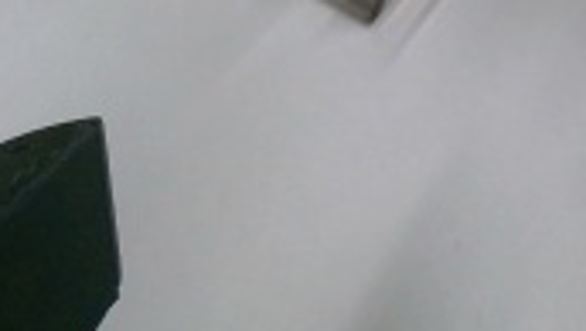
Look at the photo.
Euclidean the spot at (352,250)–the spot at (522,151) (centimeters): 6.7
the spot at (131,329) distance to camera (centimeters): 18.5
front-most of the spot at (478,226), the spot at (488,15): spot at (478,226)
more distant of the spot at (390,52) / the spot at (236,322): spot at (390,52)
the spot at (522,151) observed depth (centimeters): 22.7
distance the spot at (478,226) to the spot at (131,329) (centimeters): 9.6
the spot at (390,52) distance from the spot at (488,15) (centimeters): 4.6
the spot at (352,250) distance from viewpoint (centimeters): 20.2
